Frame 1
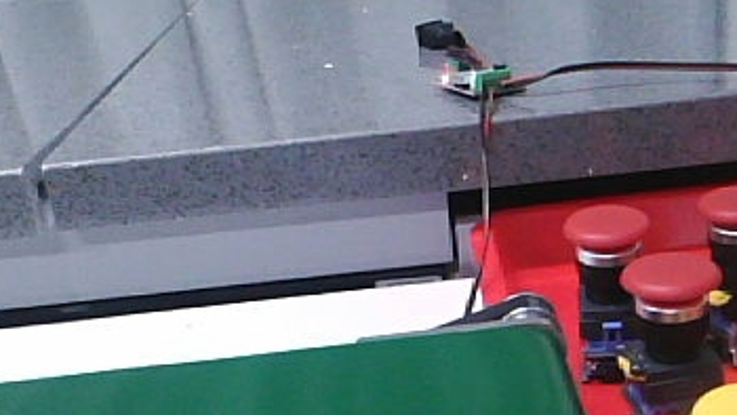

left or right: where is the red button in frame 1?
Right.

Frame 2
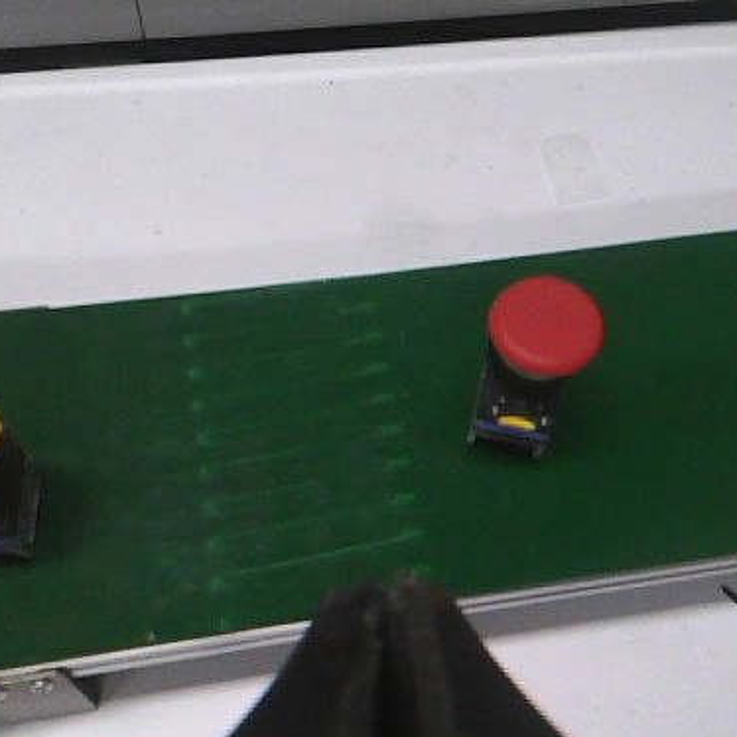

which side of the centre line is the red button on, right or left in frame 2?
Right.

